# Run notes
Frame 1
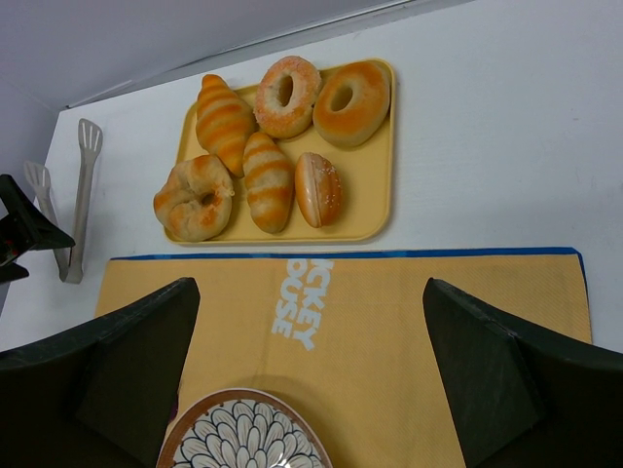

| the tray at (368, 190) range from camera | 41.0 cm |
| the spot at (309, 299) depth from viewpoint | 40.3 cm |
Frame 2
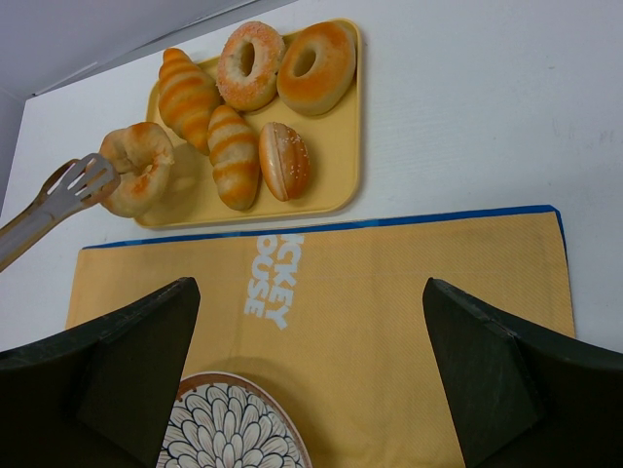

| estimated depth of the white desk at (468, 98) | 34.5 cm |
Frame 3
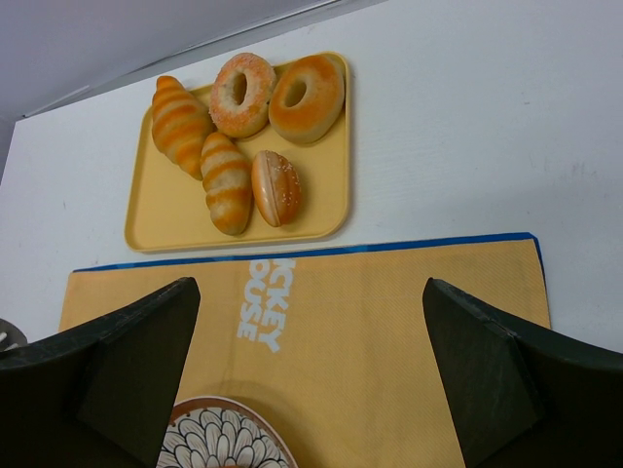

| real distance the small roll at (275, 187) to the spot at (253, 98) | 12.8 cm |
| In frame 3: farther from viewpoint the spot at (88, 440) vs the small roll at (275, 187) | the small roll at (275, 187) |
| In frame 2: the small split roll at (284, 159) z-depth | 36.0 cm |
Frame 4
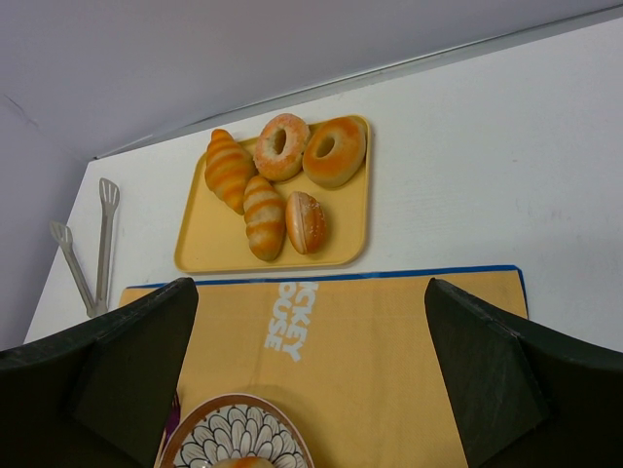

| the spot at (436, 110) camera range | 49.0 cm |
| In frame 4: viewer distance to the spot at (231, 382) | 46.4 cm |
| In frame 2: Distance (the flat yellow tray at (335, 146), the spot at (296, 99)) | 6.3 cm |
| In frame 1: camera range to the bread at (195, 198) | 47.3 cm |
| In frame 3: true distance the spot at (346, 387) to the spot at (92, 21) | 58.5 cm |
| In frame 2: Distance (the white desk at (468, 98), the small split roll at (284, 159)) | 17.5 cm |
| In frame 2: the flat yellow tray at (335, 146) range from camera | 39.1 cm |
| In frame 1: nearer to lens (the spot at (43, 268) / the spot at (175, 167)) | the spot at (175, 167) |
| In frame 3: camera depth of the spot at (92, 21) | 53.5 cm |
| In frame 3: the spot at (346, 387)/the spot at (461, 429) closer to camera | the spot at (461, 429) |
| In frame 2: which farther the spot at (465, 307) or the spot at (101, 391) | the spot at (465, 307) |
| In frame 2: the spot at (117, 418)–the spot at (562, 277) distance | 30.0 cm |
